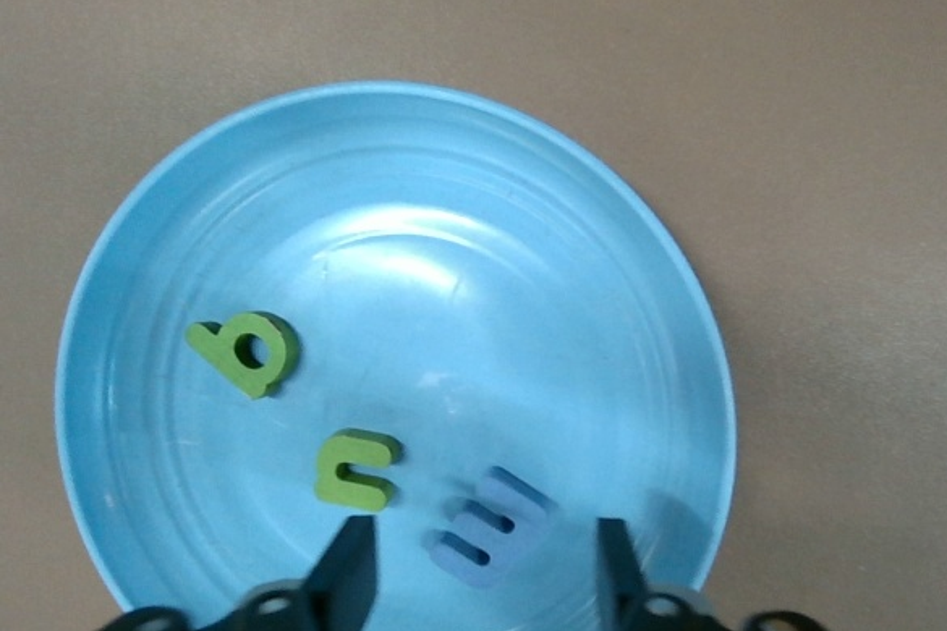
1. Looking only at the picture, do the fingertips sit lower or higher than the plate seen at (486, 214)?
Lower.
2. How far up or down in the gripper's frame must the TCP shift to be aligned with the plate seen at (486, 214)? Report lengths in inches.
3.7 in up.
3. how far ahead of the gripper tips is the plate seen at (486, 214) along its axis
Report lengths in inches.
1.0 in.
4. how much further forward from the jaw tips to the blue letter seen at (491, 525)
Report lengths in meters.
0.029 m.
